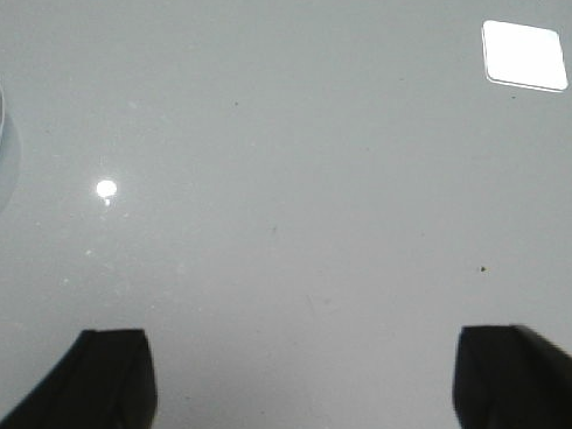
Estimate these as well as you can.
Query: what depth is the spot at pixel (537, 190) at
Report lengths in centimeters. Format: JSON
Result: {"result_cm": 44.6}
Query: closer one? the spot at pixel (423, 408) / the spot at pixel (386, 204)
Format: JSON
Result: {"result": "spot at pixel (423, 408)"}
Query: Please estimate how far the spot at pixel (537, 190) lies from the spot at pixel (472, 241). Report lengths in centimeters. Format: JSON
Result: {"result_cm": 7.8}
Query: depth of the spot at pixel (77, 104)
Report lengths in centimeters. Format: JSON
Result: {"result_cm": 43.6}
Query: So how far away from us is the spot at pixel (529, 275) in this picture? Report lengths in centimeters. Format: JSON
Result: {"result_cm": 40.7}
Query: From this vantage point, how far off is the spot at pixel (472, 241)? Report lengths in centimeters. Format: JSON
Result: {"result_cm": 41.5}
Query: i need the depth for the spot at pixel (272, 81)
Report lengths in centimeters. Format: JSON
Result: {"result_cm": 47.1}
